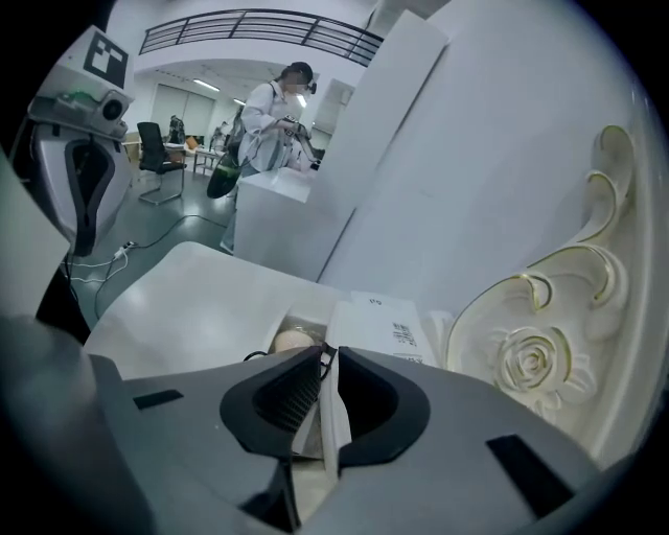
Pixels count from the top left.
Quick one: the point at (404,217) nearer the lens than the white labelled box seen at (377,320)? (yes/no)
No
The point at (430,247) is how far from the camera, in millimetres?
Roughly 270 millimetres
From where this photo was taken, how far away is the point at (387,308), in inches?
Roughly 7.7 inches
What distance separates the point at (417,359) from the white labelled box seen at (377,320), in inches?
Roughly 2.4 inches
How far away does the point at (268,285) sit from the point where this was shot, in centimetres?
Roughly 26.7 centimetres
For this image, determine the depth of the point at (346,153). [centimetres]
Roughly 60.9 centimetres
